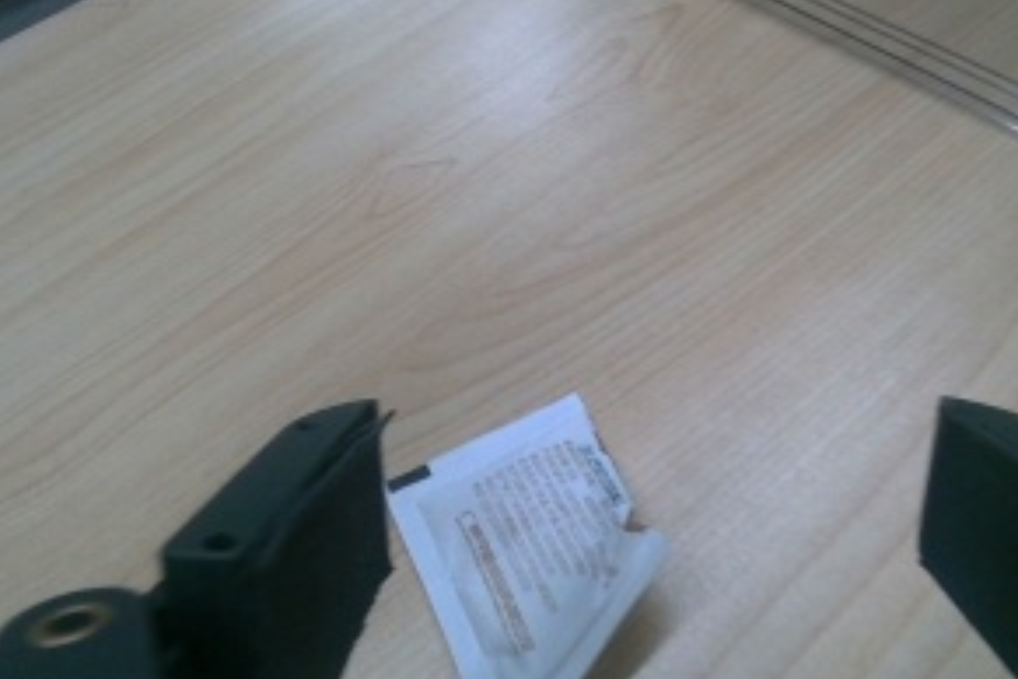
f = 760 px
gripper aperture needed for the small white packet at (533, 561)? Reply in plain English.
Maybe 0.044m.

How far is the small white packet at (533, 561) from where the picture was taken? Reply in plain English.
Approximately 0.156m.

